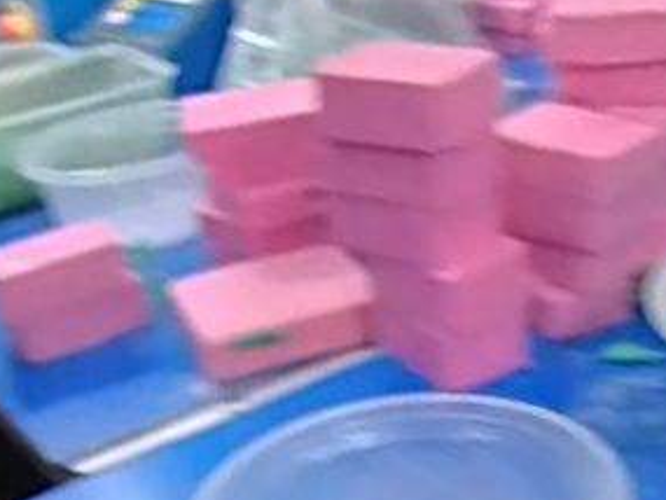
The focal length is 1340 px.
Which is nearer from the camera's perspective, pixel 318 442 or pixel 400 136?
pixel 318 442

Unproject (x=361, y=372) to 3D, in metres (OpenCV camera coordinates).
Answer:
(0.013, 0.057, 0.619)

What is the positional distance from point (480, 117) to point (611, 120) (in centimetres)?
7.8

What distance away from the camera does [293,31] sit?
0.906m

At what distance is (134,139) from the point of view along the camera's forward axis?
879mm

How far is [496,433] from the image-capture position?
458 millimetres

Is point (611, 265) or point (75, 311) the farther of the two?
point (75, 311)

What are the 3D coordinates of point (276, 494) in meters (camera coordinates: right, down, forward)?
(-0.019, 0.084, 0.457)

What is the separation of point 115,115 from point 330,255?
24.1 cm

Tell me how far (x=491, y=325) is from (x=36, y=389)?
0.798ft

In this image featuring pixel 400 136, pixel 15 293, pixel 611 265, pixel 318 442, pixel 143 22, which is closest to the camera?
pixel 318 442

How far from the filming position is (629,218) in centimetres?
61.4

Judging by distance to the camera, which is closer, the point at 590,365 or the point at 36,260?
the point at 590,365

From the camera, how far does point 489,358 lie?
0.601m

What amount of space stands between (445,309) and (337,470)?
0.137 meters

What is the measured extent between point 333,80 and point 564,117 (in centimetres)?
10.7

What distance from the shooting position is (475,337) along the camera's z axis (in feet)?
1.935

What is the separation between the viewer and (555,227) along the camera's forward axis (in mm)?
600

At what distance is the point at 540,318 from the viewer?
0.626 meters

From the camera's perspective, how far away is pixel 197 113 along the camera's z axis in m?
0.772

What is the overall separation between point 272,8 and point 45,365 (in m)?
0.326

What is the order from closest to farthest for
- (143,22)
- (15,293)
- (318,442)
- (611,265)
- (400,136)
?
(318,442) → (400,136) → (611,265) → (15,293) → (143,22)

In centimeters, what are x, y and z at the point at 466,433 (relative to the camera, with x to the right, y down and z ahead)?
(4.6, 6.3, 46.0)
